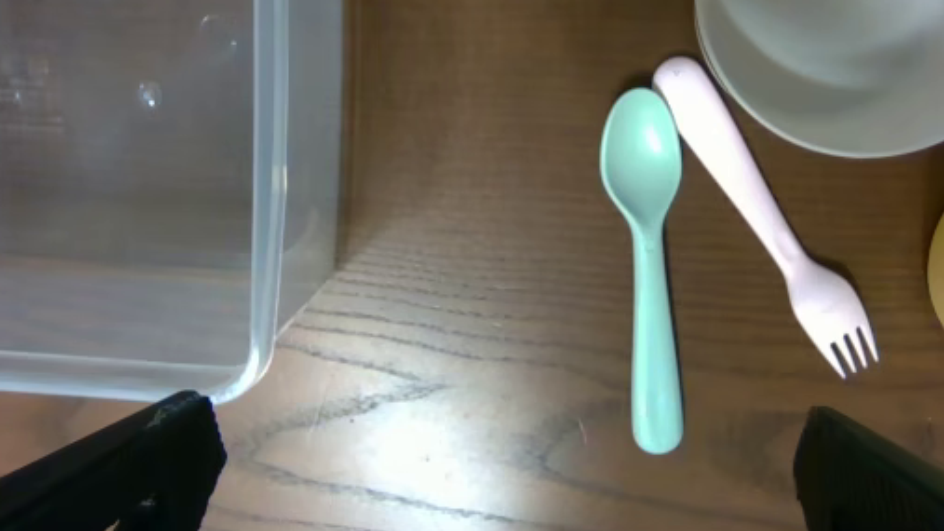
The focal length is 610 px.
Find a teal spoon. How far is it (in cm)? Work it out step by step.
Location: (648, 271)
Opposite edges: (641, 88), (641, 448)
Span in the image = 448 − 88 = 360 px
Physical span ≈ 16.0 cm
Distance = focal length × physical span ÷ span in the image = 610 × 16.0 ÷ 360 = 27.1 cm
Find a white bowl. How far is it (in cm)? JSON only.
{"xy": [877, 8], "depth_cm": 24.0}
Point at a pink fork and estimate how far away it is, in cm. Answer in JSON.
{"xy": [766, 213], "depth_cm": 25.5}
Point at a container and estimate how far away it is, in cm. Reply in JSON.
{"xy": [310, 140], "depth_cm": 26.1}
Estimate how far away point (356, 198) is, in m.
0.268
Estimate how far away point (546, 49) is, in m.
0.252
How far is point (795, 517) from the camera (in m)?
0.278
